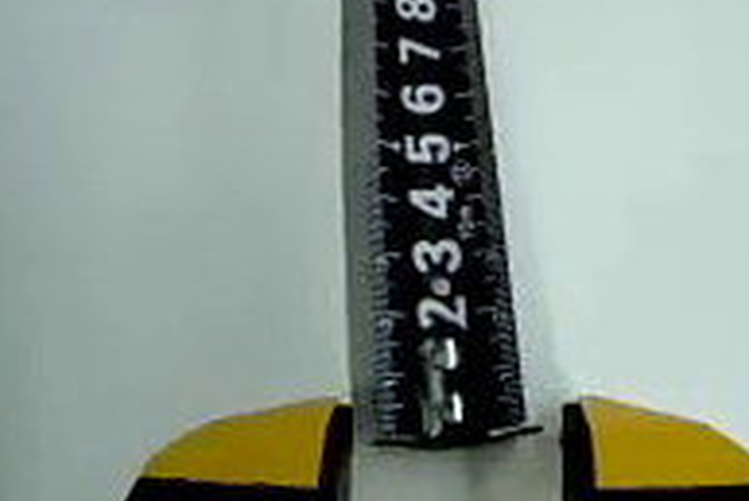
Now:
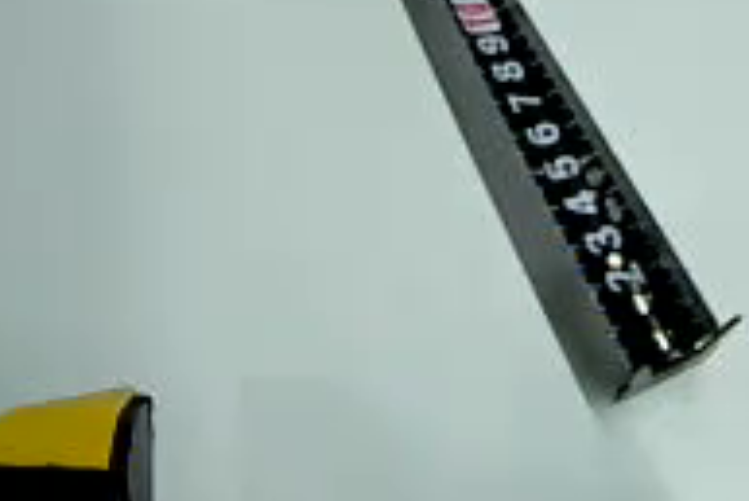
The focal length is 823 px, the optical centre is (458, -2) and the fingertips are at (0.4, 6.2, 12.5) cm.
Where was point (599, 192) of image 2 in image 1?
[459, 193]
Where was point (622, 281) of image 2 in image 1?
[438, 316]
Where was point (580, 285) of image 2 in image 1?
[383, 307]
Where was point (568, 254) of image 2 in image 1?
[382, 262]
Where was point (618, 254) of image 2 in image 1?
[449, 280]
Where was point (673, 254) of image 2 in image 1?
[509, 303]
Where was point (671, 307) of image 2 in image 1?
[481, 374]
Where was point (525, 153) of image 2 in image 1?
[386, 119]
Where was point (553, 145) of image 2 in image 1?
[428, 116]
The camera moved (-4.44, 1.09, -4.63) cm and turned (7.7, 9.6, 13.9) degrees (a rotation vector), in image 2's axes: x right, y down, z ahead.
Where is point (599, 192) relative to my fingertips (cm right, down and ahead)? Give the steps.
Same point in image 1: (459, 193)
Lens distortion: small
Without the rotation = (459, 193) rotated by (-7.7, -9.6, -13.9) degrees = (382, 327)
Shift in x = 382 - 599 = -217 px
Pixels from centre = 382 - 458 = -76 px
Depth = (focal length * move right - pixels from centre * move ahead) / shift = (823 * (-4.44) - (-76) * (-4.63)) / (-217) = (-3654.12 - 351.88) / (-217) = -4006 / (-217) = 18.5 cm
Right of the camera ≈ 3.2 cm
Down from the camera ≈ 4.5 cm
From the fingertips = (right, down, depth) - fingertips = (3.2, 4.5, 18.5) - (0.4, 6.2, 12.5) = (2.8, -1.7, 6.0) cm
Would closing now pinch that exact spot? no
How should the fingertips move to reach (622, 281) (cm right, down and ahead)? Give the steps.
Same point in image 1: (438, 316)
Lens distortion: large, but it has little effect on this depth
Without the rotation = (438, 316) rotated by (-7.7, -9.6, -13.9) degrees = (391, 467)
Shift in x = 391 - 622 = -231 px
Pixels from centre = 391 - 458 = -67 px
Depth = (focal length * move right - pixels from centre * move ahead) / shift = (823 * (-4.44) - (-67) * (-4.63)) / (-231) = (-3654.12 - 310.21) / (-231) = -3964.33 / (-231) = 17.2 cm
Right of the camera ≈ 3.6 cm
Down from the camera ≈ 6.2 cm
From the fingertips = (right, down, depth) - fingertips = (3.6, 6.2, 17.2) - (0.4, 6.2, 12.5) = (3.2, 0.0, 4.7) cm
Would closing now pinch that exact spot? no
